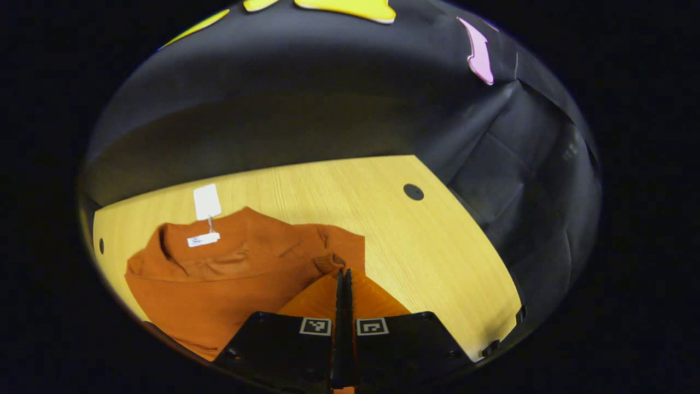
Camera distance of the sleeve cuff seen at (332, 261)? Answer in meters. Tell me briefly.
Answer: The sleeve cuff seen at (332, 261) is at a depth of 0.220 metres.
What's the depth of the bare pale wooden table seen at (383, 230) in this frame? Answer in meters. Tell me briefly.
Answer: From the lens, the bare pale wooden table seen at (383, 230) is about 0.279 metres away.
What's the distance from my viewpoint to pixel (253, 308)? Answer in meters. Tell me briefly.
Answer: Pixel (253, 308) appears at a camera distance of 0.144 metres.
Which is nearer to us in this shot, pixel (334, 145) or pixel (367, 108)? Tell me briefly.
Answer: Depth-wise, of pixel (334, 145) and pixel (367, 108), the nearer is pixel (367, 108).
